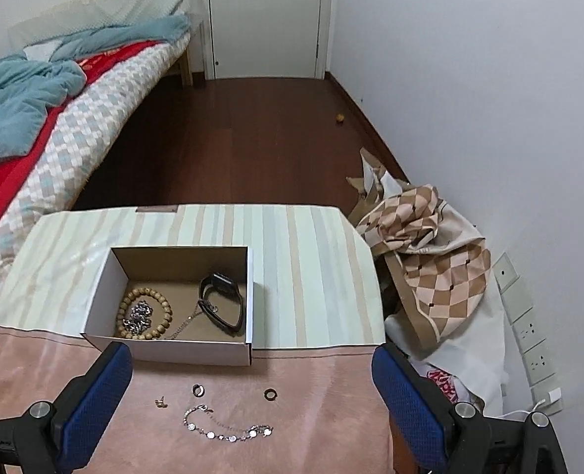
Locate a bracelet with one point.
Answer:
(226, 428)

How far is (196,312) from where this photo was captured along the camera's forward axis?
349 millimetres

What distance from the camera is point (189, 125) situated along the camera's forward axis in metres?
1.533

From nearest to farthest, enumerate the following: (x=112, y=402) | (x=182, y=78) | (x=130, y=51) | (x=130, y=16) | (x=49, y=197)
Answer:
(x=112, y=402)
(x=49, y=197)
(x=130, y=51)
(x=130, y=16)
(x=182, y=78)

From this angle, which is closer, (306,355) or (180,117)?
(306,355)

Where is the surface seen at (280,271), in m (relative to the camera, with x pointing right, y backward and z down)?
(-0.015, -0.404, 0.046)

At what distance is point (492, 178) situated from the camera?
2.331 ft

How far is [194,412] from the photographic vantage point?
10.59 inches

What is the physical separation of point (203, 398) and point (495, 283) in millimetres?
771

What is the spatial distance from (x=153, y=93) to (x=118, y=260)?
2046mm

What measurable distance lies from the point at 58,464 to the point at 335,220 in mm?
456

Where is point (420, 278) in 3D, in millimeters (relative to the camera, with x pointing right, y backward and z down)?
(333, -729, 99)

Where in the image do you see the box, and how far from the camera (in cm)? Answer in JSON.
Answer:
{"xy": [174, 354], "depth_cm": 27.8}

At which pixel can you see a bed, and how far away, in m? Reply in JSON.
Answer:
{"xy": [66, 142], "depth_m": 0.575}

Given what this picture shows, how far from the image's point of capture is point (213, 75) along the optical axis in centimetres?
206.5

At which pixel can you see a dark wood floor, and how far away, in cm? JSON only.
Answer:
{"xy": [254, 142], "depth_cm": 144.2}

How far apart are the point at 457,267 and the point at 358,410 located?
0.549 metres

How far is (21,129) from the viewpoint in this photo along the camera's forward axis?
0.494 meters

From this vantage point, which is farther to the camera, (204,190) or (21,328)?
(204,190)

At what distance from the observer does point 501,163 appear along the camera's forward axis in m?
0.664

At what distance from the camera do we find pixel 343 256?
42.6cm
